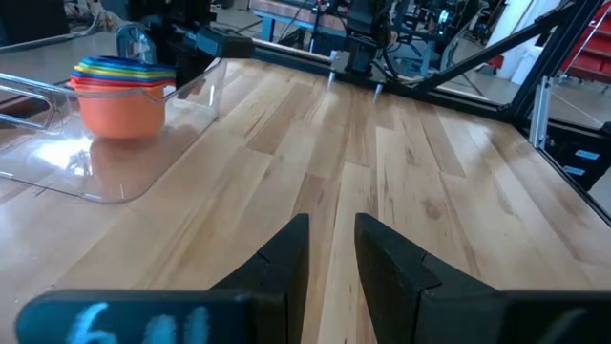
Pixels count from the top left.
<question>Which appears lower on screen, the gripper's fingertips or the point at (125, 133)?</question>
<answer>the gripper's fingertips</answer>
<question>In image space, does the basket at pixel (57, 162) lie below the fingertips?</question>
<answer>no</answer>
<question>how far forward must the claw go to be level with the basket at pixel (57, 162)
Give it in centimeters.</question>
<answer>18.7 cm</answer>
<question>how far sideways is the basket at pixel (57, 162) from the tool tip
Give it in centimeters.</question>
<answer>left by 25.5 cm</answer>
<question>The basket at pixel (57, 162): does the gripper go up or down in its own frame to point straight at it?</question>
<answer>down</answer>
